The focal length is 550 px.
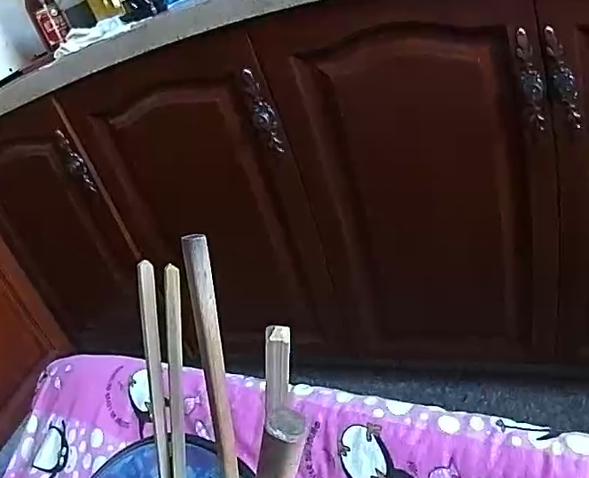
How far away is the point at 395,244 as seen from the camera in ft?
2.985

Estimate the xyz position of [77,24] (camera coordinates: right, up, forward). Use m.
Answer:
(-0.468, 0.525, 1.137)

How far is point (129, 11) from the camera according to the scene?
99.9 cm

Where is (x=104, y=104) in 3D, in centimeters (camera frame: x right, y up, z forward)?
(-32.2, 25.2, 91.3)

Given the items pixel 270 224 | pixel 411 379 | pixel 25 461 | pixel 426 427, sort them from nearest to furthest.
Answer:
pixel 426 427 → pixel 25 461 → pixel 270 224 → pixel 411 379

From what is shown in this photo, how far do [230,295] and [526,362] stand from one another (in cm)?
59.8

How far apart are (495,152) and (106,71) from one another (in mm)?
625

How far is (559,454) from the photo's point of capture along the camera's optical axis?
26.1 centimetres

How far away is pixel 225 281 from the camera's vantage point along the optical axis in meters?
1.081

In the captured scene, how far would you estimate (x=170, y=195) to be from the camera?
3.279 feet

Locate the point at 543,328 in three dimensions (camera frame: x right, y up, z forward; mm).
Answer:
(443, -133, 892)

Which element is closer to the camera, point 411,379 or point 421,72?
point 421,72

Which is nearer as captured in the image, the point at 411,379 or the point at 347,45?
the point at 347,45

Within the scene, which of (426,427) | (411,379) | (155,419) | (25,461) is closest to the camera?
(155,419)

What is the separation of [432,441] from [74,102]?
2.863ft

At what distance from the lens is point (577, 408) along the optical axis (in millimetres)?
902

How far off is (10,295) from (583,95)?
4.157 feet

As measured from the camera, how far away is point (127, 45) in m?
0.821

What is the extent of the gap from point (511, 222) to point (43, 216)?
36.88 inches

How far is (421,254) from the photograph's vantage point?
2.963ft

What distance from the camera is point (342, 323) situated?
105.0cm

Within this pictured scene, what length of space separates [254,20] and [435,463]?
0.660 meters

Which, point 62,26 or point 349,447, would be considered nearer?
point 349,447
